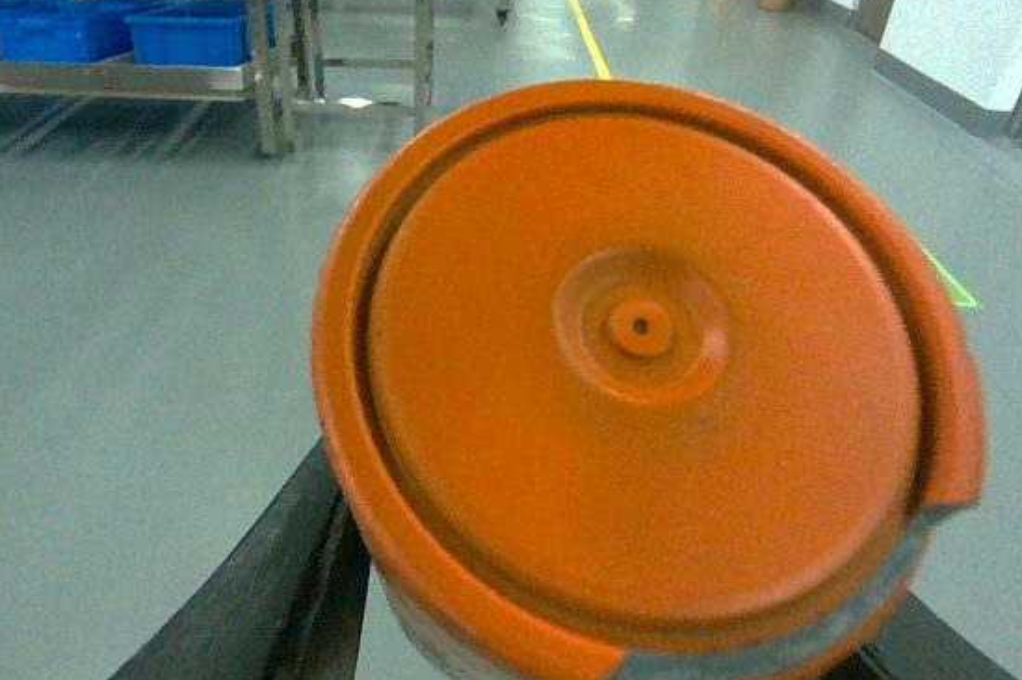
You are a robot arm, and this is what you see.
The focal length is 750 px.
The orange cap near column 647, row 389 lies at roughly 6.6 centimeters from the camera.
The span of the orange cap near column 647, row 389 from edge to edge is 5.6 centimeters.
